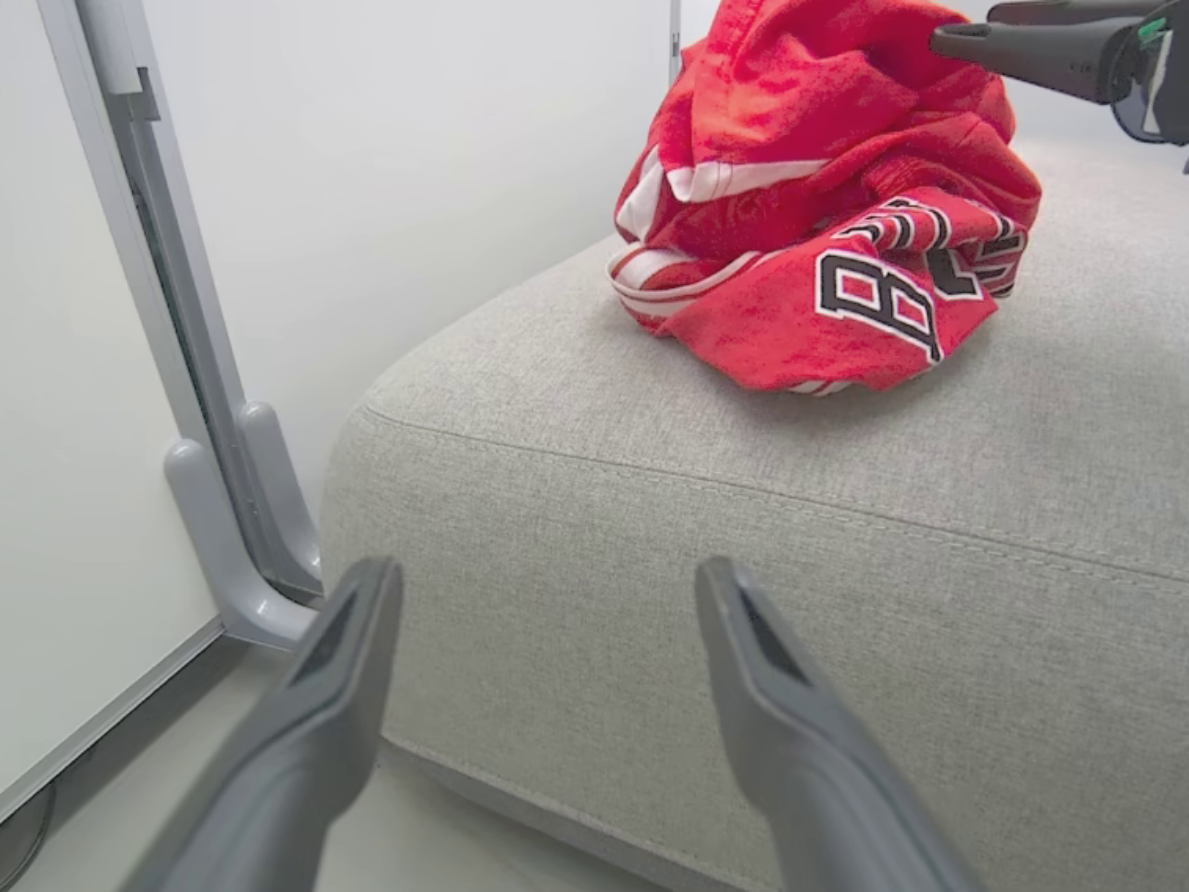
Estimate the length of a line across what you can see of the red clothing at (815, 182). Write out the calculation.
True span ≈ 17.3 cm
Endpoints: (657, 112), (1017, 273)
Span in the image = √((1017 - 657)² + (273 - 112)²) = 394 px
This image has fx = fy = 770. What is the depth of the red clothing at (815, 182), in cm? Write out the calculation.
Depth = focal length × true span / span in the image = 770 × 17.3 / 394 = 33.8 cm
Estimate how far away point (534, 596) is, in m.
0.370
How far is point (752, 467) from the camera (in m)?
0.324
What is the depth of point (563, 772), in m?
0.422
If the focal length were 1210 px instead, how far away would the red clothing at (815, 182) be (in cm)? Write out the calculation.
Depth = focal length × true span / span in the image = 1210 × 17.3 / 394 = 53.1 cm
